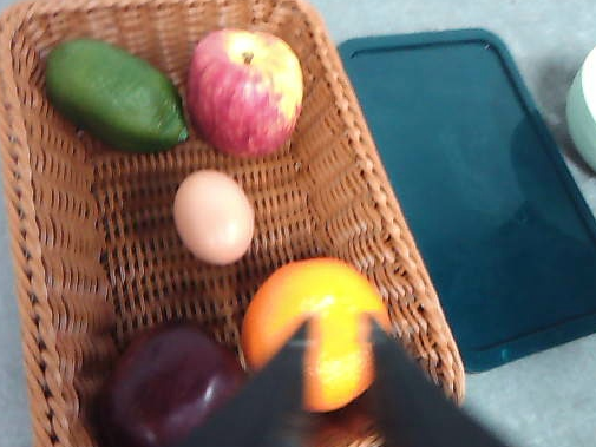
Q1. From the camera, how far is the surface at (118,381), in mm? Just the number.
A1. 249

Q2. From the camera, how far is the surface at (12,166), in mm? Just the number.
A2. 279

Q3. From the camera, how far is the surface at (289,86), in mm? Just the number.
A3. 317

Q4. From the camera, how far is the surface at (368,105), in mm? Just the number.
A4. 414

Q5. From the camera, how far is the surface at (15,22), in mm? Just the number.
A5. 313

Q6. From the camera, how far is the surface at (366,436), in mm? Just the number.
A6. 259

